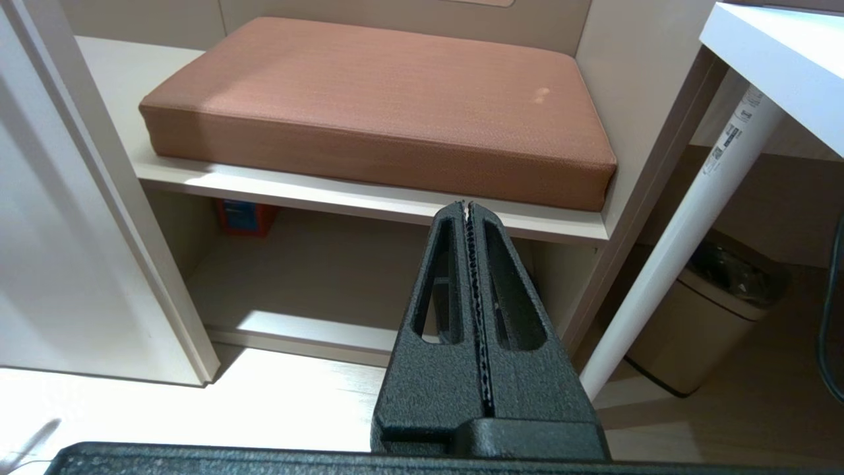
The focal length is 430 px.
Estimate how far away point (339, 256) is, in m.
1.01
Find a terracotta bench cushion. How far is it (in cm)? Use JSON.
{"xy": [396, 93], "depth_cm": 66.8}
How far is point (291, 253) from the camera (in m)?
1.00
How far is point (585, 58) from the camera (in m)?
0.83
